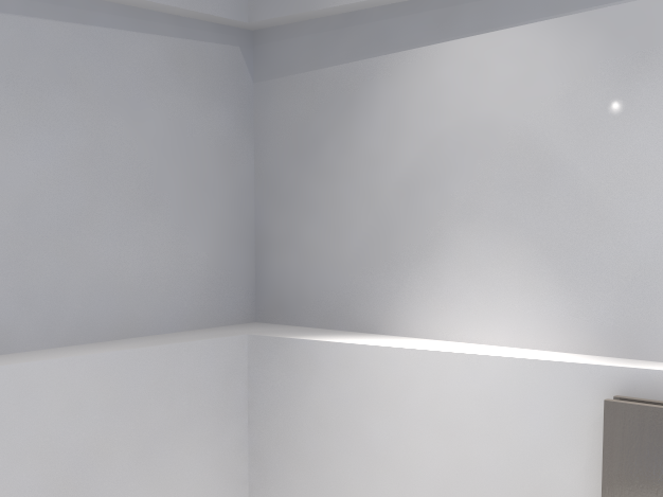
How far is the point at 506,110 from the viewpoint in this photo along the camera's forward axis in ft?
9.43

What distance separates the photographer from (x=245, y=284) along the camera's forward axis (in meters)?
3.51

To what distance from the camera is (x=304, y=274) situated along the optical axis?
11.1 feet

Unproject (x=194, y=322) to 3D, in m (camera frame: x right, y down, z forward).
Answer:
(-0.49, 0.26, 3.31)

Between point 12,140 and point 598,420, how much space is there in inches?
72.4

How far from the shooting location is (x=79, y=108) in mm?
2913

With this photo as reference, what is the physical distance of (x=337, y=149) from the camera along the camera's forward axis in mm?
3285

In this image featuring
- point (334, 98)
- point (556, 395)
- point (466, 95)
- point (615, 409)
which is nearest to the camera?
point (615, 409)

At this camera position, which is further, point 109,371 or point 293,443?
point 293,443

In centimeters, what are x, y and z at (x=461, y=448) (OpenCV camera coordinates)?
(38, 59, 279)

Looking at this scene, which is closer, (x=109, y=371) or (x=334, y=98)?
(x=109, y=371)

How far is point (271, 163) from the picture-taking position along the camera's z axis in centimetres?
348

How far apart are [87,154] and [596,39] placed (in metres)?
1.56

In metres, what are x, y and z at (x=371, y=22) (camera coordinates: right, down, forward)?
(0.13, -0.76, 3.18)

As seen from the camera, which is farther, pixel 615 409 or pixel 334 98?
pixel 334 98

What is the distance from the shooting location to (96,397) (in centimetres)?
275

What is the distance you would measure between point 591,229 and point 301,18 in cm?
128

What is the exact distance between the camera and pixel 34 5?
9.11ft

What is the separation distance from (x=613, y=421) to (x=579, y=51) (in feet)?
3.40

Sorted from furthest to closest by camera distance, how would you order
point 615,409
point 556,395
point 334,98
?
point 334,98 → point 556,395 → point 615,409

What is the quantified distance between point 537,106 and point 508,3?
12.9 inches

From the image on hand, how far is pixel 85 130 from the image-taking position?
293 centimetres

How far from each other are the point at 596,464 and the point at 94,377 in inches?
56.5
